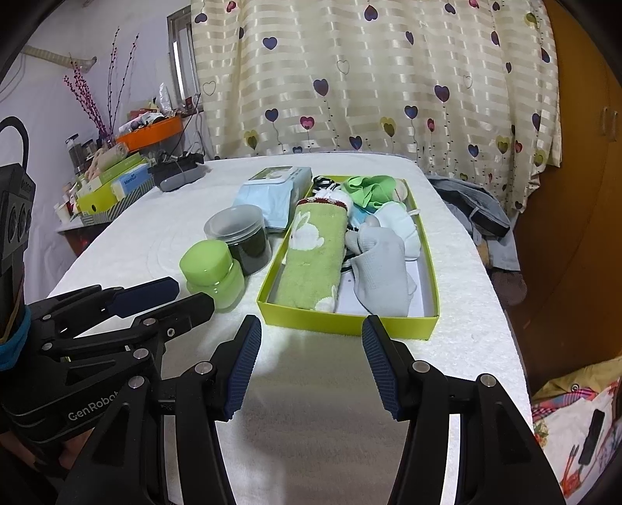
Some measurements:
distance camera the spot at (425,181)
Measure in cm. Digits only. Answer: 44.0
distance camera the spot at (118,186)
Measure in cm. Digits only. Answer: 52.6
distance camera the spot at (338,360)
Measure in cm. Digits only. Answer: 18.2
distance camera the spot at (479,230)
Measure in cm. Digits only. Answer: 55.1
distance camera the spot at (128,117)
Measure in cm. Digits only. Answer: 64.3
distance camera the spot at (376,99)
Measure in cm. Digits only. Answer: 63.8
